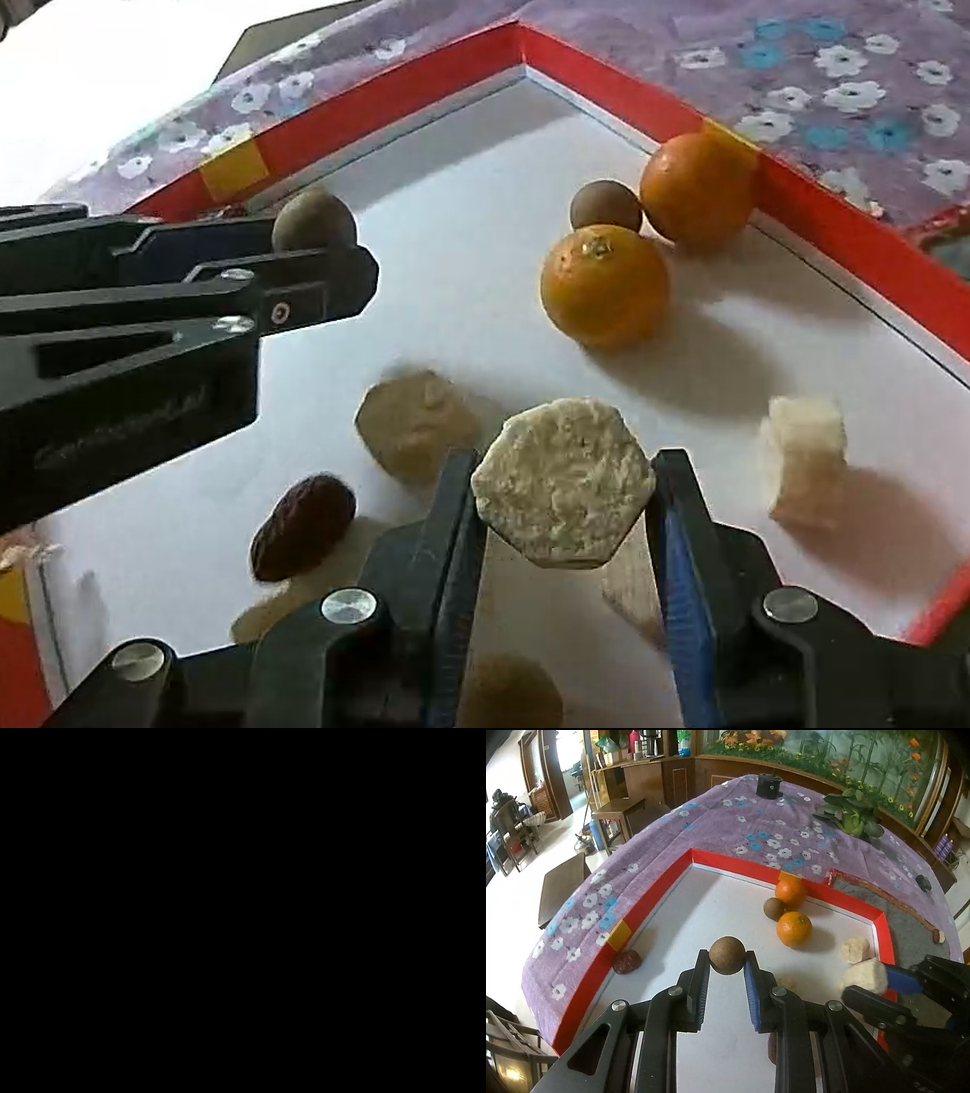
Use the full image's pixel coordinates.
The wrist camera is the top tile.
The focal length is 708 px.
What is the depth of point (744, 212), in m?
0.203
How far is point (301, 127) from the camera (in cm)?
26.1
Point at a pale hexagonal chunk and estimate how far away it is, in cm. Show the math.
Position in the image: (562, 496)
Opposite edges: (517, 552), (615, 407)
Size in pixels = √((615 - 517)² + (552 - 407)²) = 175 px
Real size ≈ 2.6 cm
Depth = focal length · real size / size in pixels = 708 · 2.6 / 175 = 10.5 cm
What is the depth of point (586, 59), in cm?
25.8
